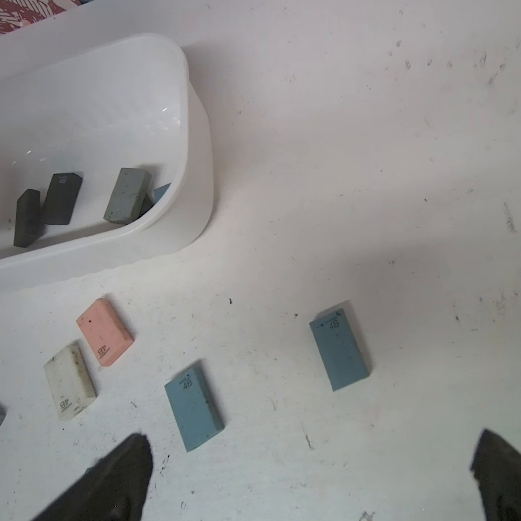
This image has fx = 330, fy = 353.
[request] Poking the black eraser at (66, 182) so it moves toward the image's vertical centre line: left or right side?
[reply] Left.
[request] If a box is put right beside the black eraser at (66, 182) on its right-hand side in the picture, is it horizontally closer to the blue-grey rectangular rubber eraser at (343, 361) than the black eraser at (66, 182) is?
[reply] Yes.
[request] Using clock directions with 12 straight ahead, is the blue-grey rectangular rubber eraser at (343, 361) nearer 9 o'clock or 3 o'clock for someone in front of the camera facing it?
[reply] 9 o'clock.
